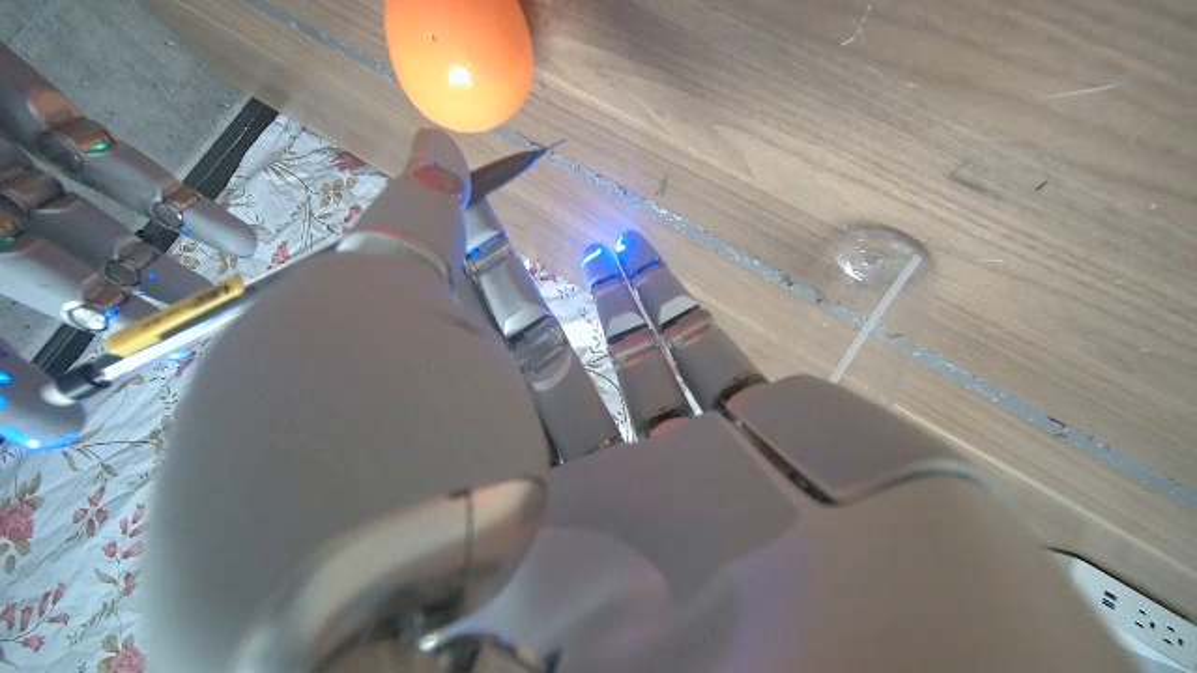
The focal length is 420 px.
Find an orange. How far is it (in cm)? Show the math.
Position in the image: (459, 40)
Edges: (393, 66), (532, 66)
Size in the image = 532 - 393 = 139 px
True size ~ 7.0 cm
Distance from the camera = focal length * true size / size in the image = 420 * 7.0 / 139 = 21.2 cm
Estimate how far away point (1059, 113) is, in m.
0.145
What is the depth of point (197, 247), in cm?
63.3
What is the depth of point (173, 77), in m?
0.622
